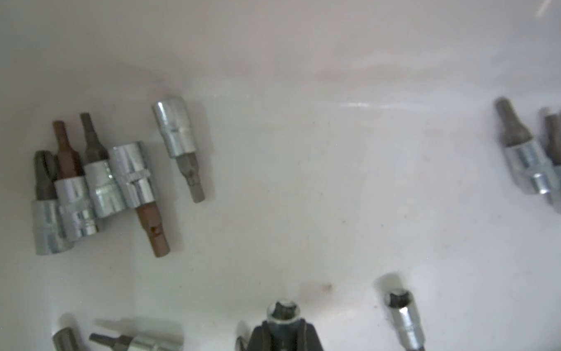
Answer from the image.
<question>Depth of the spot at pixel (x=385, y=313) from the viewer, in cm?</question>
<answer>11.0 cm</answer>
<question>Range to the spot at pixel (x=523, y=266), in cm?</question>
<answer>10.8 cm</answer>
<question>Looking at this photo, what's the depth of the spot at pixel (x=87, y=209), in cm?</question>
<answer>9.5 cm</answer>
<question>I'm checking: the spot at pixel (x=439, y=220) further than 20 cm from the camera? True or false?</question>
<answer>False</answer>
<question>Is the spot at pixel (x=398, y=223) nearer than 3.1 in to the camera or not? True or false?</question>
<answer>False</answer>
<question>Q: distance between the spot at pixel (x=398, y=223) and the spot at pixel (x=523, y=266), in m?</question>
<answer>0.054 m</answer>
